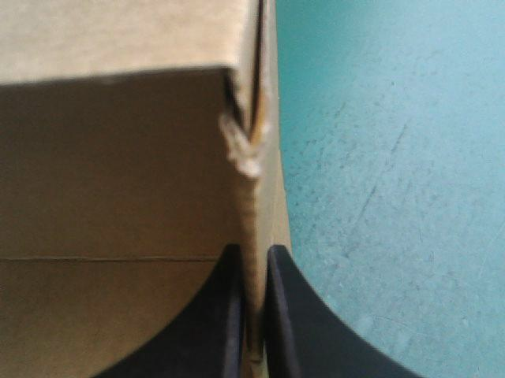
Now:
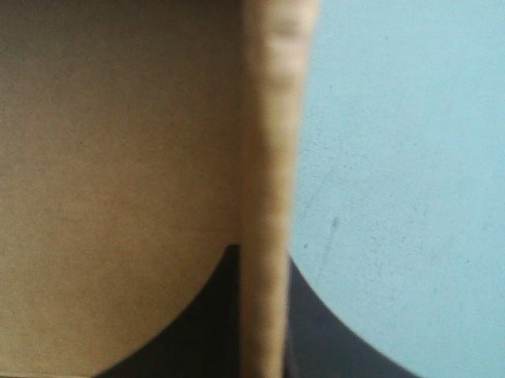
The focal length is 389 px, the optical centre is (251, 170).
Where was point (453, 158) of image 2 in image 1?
out of view
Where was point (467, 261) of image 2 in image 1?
out of view
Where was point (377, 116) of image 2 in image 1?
out of view
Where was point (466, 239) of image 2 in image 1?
out of view
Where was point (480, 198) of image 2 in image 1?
out of view
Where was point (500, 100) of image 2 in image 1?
out of view
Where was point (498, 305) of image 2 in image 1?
out of view
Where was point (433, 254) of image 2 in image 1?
out of view
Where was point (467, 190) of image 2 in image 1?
out of view
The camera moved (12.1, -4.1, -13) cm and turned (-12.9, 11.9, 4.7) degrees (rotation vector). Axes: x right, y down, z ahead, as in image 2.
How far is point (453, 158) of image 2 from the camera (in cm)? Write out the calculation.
Same point in image 1: out of view, so can't triangulate
Depth: about 40.3 cm
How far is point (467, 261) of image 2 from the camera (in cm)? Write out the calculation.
Same point in image 1: out of view, so can't triangulate
Depth: about 38.1 cm
